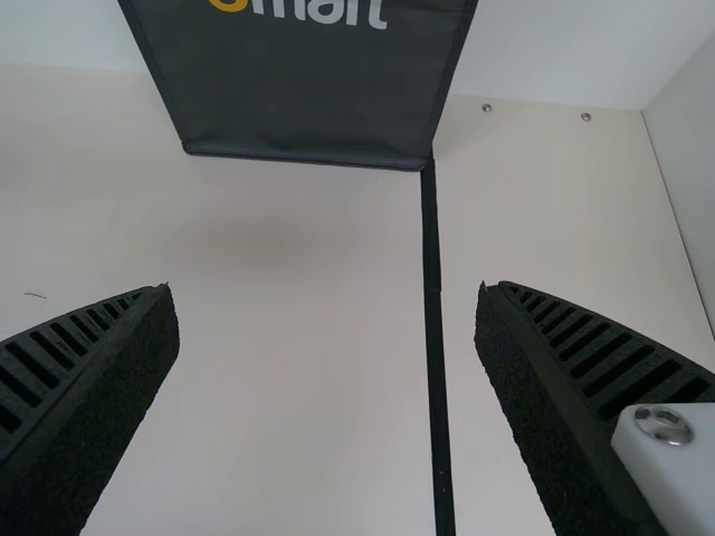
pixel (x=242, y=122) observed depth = 49 cm
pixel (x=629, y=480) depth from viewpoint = 6 cm
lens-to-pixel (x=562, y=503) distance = 7 cm
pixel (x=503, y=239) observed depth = 51 cm
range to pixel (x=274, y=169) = 53 cm
